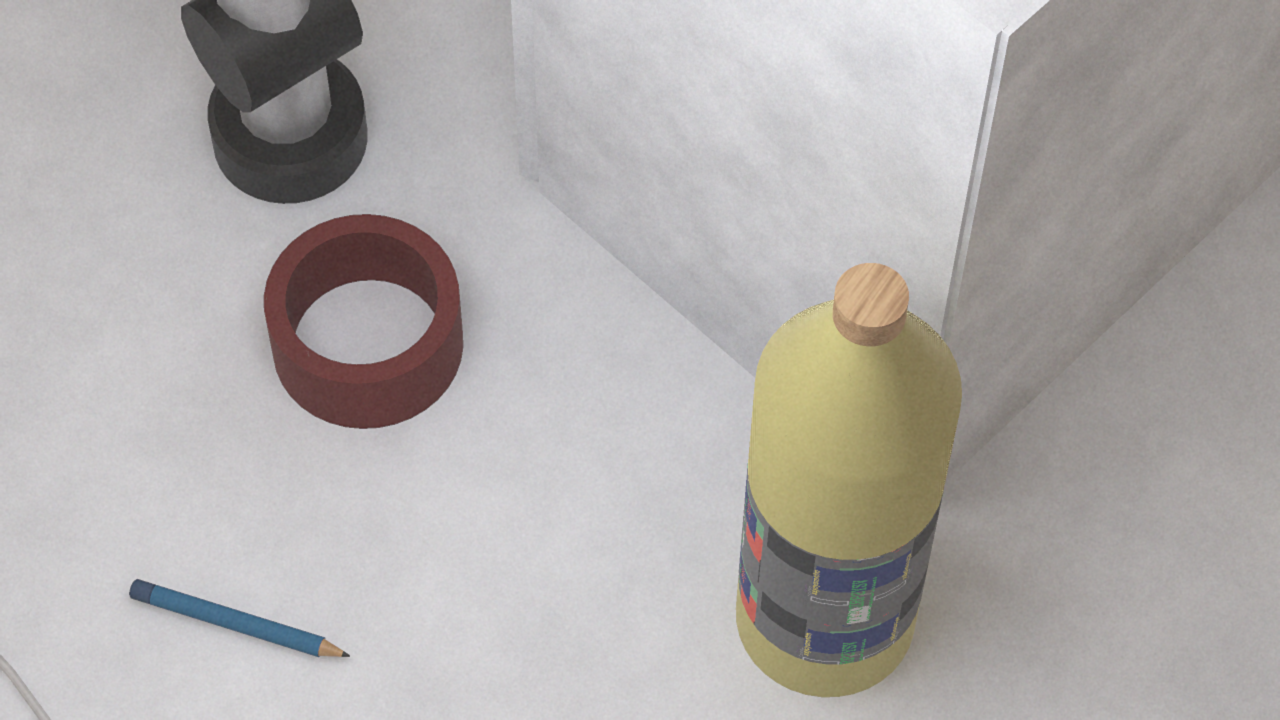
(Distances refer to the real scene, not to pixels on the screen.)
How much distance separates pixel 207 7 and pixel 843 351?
1.408ft

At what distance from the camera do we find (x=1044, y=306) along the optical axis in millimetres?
1490

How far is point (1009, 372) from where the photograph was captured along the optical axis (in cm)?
152.1

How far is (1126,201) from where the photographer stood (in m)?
1.478

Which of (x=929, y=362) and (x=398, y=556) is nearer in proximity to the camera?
(x=929, y=362)

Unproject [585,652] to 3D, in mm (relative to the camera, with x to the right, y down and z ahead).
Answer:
(-26, 142, 1520)

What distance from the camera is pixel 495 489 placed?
1.563 meters

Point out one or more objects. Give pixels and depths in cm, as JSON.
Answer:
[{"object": "pen", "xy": [233, 619], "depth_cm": 151.6}]

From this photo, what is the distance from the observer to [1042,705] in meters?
1.509

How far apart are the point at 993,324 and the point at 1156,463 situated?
0.571 feet

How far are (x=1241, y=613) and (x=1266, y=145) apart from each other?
0.811 ft

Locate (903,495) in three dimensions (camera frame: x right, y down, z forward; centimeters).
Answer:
(11.2, 5.8, 132.9)

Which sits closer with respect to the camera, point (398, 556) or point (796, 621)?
point (796, 621)

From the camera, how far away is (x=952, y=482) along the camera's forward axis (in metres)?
1.567

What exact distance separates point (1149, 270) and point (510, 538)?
1.159 ft

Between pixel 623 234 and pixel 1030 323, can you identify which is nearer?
pixel 1030 323

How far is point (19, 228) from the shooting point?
5.361ft

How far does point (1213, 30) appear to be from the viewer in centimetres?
140.1
